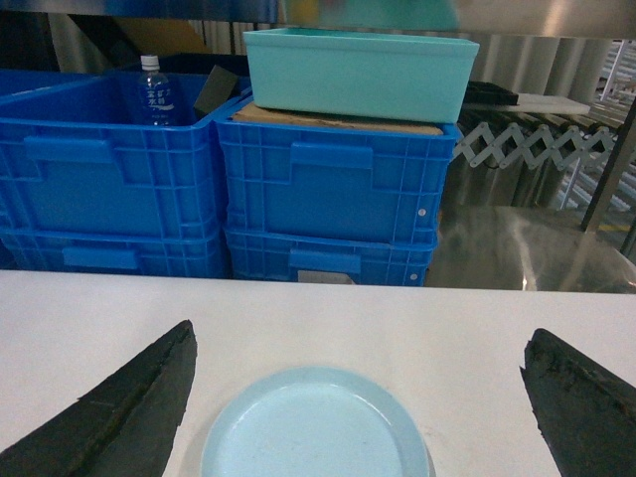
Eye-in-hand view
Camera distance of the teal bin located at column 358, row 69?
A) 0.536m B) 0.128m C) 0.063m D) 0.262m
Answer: A
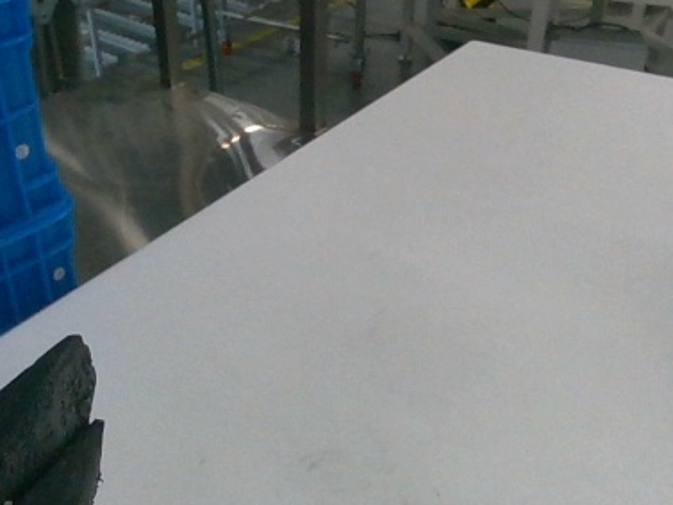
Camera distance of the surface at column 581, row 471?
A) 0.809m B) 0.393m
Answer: B
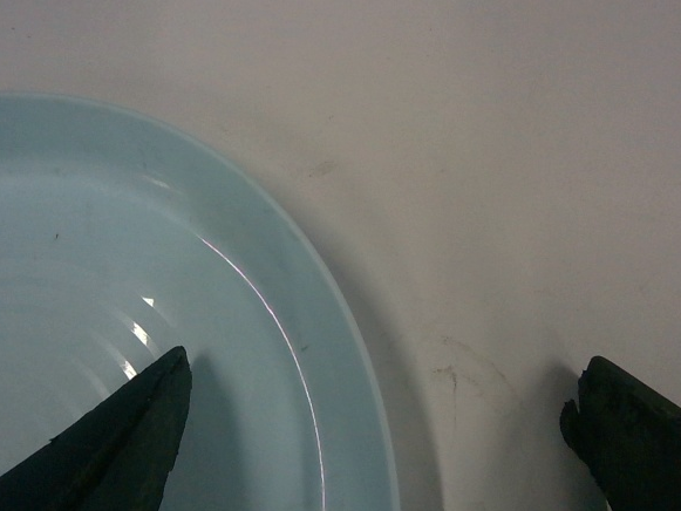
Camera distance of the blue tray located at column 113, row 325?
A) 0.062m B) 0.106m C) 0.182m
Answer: B
